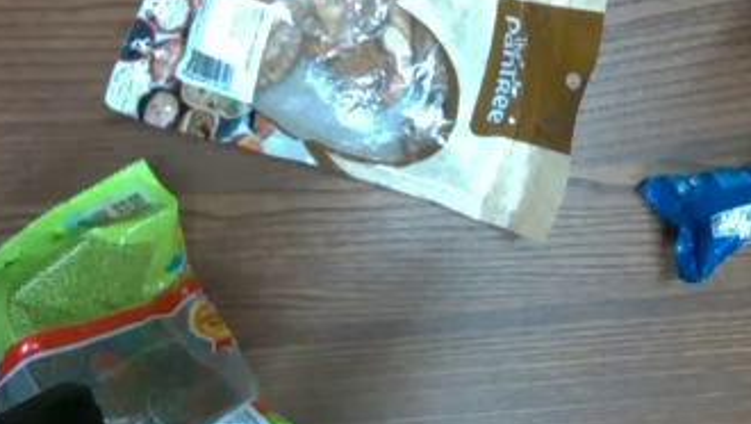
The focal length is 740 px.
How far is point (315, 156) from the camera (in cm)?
37.0
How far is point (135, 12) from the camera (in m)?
0.37
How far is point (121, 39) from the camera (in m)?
0.36
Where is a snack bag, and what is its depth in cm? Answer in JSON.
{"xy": [337, 51], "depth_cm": 35.2}
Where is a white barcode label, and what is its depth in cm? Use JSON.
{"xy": [237, 17], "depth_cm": 34.0}
